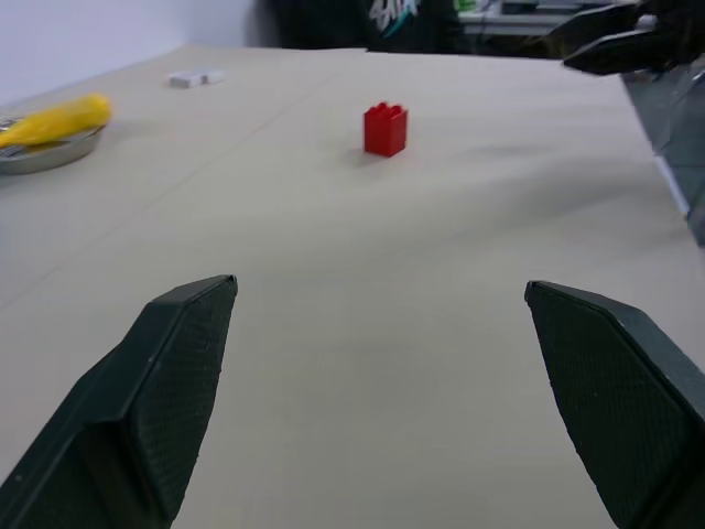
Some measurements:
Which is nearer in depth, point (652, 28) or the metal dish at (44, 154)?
point (652, 28)
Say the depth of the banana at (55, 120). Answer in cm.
43.6
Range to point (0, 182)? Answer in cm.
42.4
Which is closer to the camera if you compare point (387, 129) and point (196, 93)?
point (387, 129)
